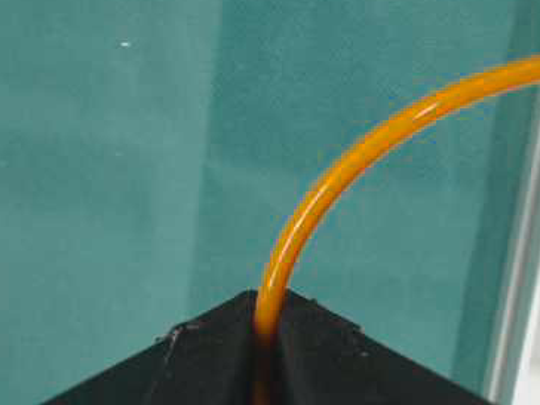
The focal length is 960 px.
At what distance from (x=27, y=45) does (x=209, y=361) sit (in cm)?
16.9

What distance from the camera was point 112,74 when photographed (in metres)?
0.260

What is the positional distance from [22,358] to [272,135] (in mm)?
96

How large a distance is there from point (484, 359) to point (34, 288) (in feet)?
0.430

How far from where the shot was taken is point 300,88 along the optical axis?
26.1 centimetres

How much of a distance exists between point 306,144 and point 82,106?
0.201 feet

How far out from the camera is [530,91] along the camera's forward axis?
0.866ft

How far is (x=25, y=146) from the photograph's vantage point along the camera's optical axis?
264mm

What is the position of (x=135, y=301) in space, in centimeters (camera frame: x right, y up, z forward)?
(-3.8, -2.8, 27.3)

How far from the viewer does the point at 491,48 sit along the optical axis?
0.258 meters

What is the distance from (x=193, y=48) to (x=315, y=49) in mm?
32

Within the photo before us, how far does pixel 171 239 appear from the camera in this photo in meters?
0.270

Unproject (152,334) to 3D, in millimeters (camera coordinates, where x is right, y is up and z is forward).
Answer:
(-34, -38, 275)

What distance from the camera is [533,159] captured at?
25.9 centimetres

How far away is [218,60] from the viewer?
0.850 ft

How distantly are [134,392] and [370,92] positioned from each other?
0.576 ft

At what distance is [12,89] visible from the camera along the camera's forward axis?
0.854ft

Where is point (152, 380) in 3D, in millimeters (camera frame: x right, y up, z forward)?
(-13, -19, 102)
